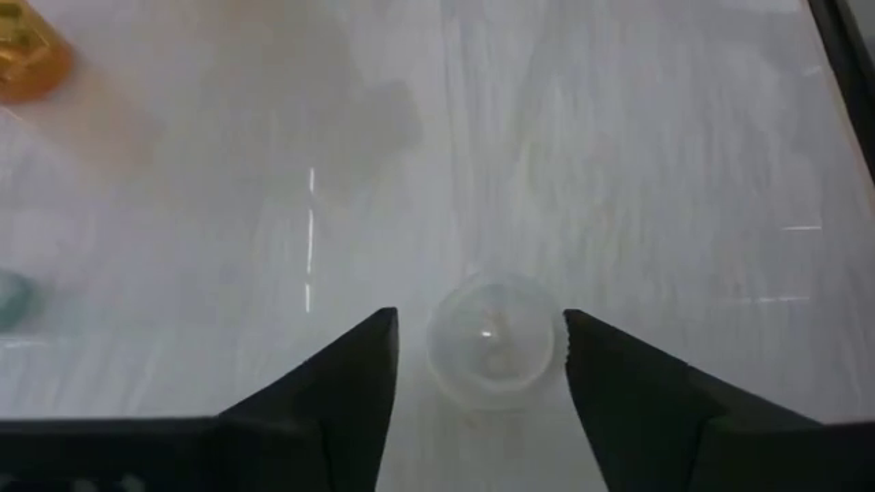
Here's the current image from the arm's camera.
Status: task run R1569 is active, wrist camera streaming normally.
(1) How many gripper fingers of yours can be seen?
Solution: Two of my gripper fingers can be seen.
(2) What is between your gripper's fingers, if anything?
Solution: A round, translucent whitish object
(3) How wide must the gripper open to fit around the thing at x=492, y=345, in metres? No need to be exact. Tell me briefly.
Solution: Measured across, the thing at x=492, y=345 comes to 0.06 m.
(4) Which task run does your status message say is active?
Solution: The active task run is R1569.
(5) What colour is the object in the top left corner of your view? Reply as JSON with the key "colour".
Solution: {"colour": "orange"}
